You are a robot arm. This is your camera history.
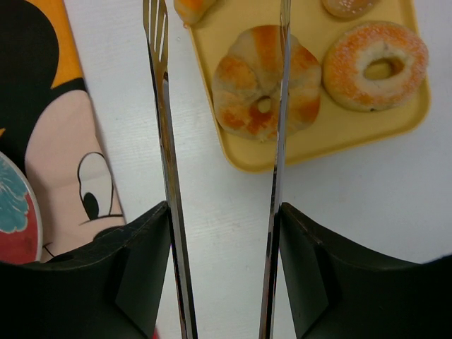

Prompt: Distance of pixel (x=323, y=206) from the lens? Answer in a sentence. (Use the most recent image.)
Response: From where the picture was taken, pixel (x=323, y=206) is about 30.7 cm away.

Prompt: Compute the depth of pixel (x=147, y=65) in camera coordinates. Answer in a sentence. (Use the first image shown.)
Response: From the look of it, pixel (x=147, y=65) is 29.5 cm from the camera.

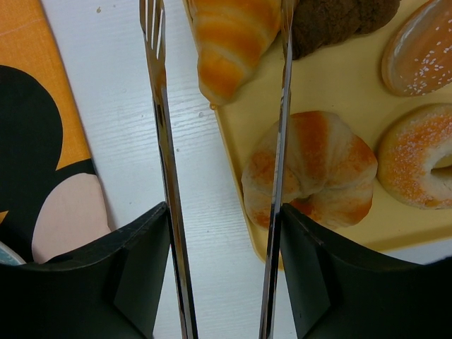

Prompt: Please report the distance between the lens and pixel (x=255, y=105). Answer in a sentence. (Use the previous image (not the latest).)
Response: Relative to the camera, pixel (x=255, y=105) sits at a depth of 27.9 cm.

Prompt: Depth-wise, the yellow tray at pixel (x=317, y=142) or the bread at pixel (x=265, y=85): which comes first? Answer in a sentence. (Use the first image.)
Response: Looking at the yellow tray at pixel (x=317, y=142) and the bread at pixel (x=265, y=85), what sits nearer the lens is the bread.

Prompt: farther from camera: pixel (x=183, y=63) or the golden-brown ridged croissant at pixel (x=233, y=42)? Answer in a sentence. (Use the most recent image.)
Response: Depth comparison of pixel (x=183, y=63) and the golden-brown ridged croissant at pixel (x=233, y=42): the farther is pixel (x=183, y=63).

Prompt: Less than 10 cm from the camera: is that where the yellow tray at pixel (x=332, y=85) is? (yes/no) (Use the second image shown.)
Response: No.

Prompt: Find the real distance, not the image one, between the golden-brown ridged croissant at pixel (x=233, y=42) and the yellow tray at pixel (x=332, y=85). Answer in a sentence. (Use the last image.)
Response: A straight line from the golden-brown ridged croissant at pixel (x=233, y=42) to the yellow tray at pixel (x=332, y=85) would be 9.4 cm long.

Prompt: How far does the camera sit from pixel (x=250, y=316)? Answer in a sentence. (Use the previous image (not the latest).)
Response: The image puts pixel (x=250, y=316) at a depth of 32.7 cm.

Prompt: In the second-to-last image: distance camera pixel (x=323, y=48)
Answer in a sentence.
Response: Along the camera's viewing axis, pixel (x=323, y=48) is 28.3 cm out.

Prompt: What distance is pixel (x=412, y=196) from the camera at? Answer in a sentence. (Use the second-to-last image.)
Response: Seen from the camera, pixel (x=412, y=196) lies at a depth of 30.2 cm.

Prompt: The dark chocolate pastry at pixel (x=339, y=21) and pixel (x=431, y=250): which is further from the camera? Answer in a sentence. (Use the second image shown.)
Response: Between pixel (x=431, y=250) and the dark chocolate pastry at pixel (x=339, y=21), the one that lies farther from the camera is pixel (x=431, y=250).

